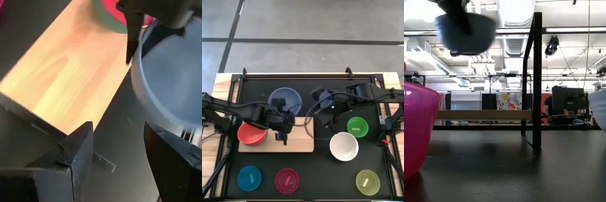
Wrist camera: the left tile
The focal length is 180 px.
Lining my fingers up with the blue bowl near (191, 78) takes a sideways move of 119 mm to the right.
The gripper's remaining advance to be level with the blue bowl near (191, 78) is 176 mm.
